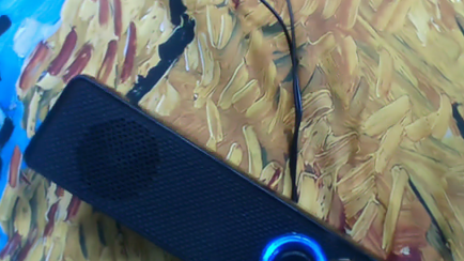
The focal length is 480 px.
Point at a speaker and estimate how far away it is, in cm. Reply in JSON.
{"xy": [104, 150], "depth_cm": 26.2}
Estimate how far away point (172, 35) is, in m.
0.321
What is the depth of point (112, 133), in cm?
26.2
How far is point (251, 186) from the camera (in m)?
0.270
